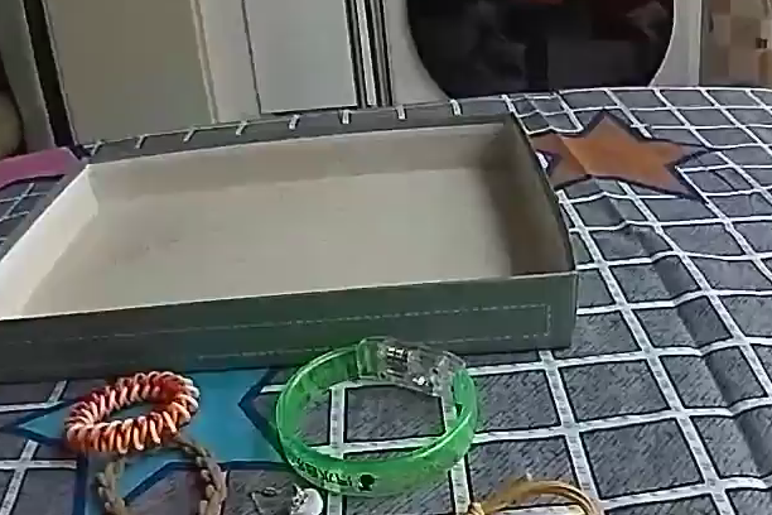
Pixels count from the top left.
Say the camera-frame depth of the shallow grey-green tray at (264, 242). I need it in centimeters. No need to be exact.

About 42 centimeters.

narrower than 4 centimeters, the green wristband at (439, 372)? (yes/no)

No.

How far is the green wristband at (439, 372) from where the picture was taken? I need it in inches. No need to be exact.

About 12 inches.

